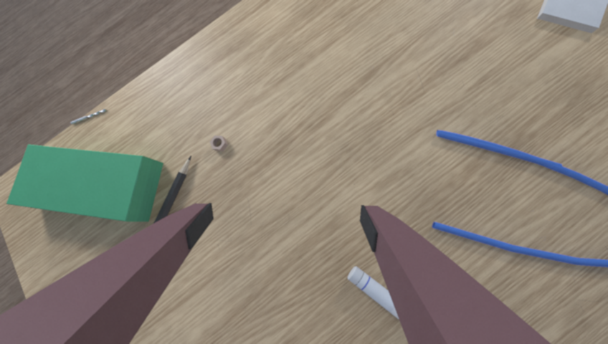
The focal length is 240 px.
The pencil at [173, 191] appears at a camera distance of 263 mm.
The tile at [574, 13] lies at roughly 252 mm from the camera.
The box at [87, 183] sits 252 mm from the camera.
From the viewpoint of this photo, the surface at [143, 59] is 1436 mm away.
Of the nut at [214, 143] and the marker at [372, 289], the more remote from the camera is the nut.
